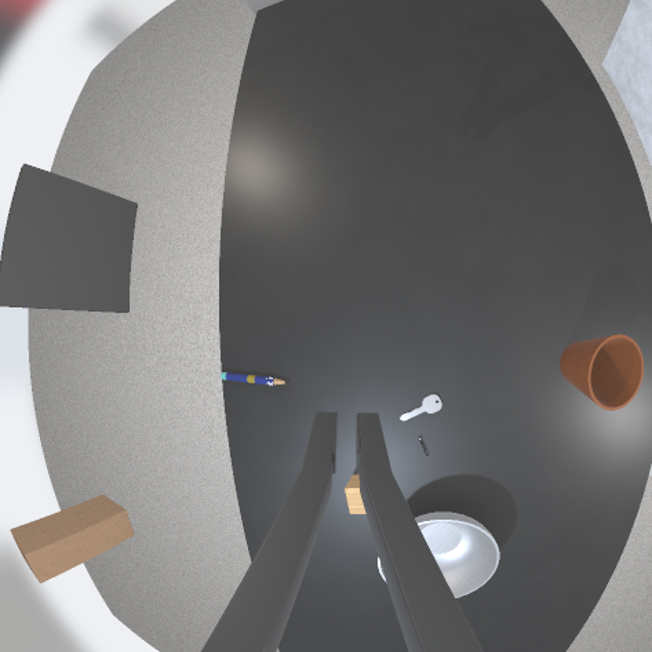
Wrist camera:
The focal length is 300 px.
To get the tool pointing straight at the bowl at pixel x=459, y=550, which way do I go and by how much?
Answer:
Right by 6.1 inches and down by 13.1 inches.
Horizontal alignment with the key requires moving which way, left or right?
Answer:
Right.
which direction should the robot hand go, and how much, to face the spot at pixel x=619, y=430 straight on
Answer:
Right by 13.9 inches and down by 6.1 inches.
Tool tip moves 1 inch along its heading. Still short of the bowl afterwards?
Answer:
Yes.
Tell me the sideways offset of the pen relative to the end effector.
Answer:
Left by 5.1 inches.
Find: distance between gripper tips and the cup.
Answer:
12.6 inches.
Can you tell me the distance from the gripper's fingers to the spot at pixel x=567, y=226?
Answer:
14.3 inches.
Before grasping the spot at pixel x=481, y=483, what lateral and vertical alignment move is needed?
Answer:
Right by 6.6 inches and down by 9.1 inches.
